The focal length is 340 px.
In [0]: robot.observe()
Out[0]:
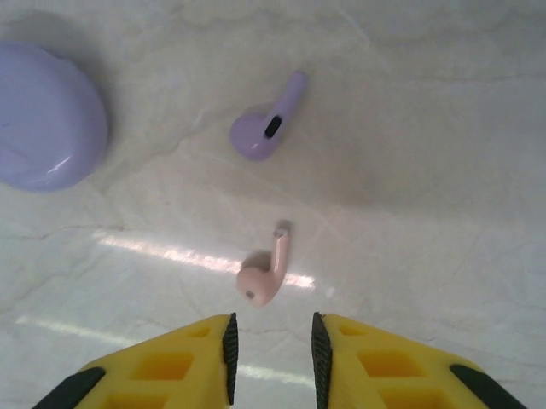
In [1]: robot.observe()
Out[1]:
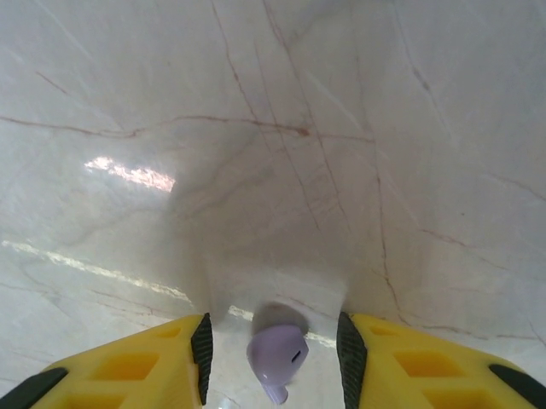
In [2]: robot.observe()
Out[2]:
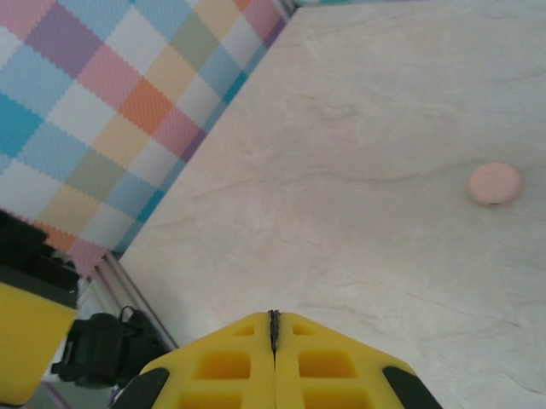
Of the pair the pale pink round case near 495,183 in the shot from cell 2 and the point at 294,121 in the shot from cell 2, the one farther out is the point at 294,121 in the shot from cell 2.
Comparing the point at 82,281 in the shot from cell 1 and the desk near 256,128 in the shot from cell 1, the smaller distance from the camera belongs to the desk near 256,128 in the shot from cell 1.
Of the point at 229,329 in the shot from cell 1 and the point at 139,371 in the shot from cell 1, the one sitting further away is the point at 229,329 in the shot from cell 1.
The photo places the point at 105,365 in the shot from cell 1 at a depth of 66 mm.
